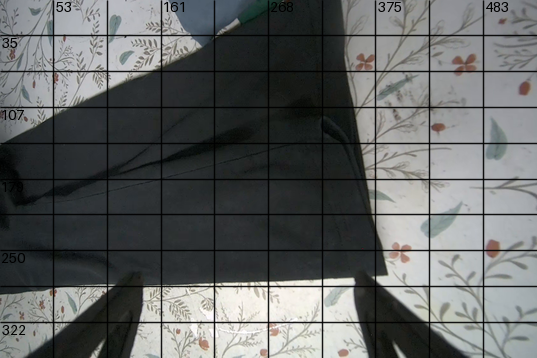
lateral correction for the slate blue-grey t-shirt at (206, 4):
Left.
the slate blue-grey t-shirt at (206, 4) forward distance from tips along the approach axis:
14.0cm.
